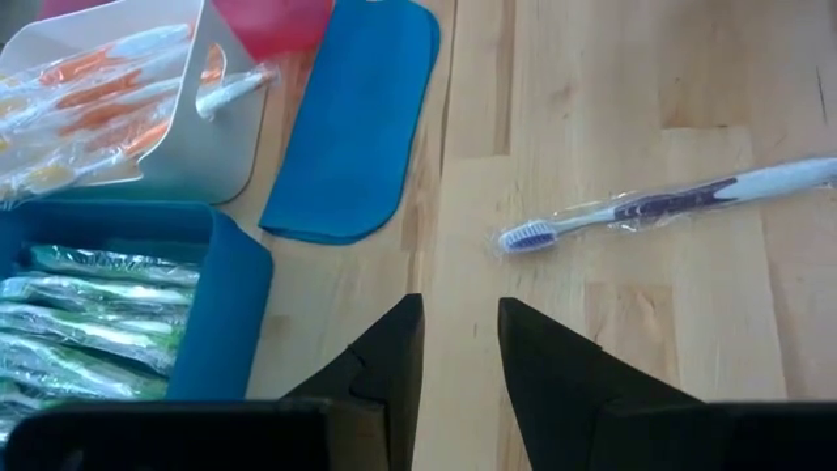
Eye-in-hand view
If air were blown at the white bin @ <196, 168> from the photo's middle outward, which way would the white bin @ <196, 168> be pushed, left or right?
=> Left.
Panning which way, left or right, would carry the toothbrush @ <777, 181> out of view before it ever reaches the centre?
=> Left.
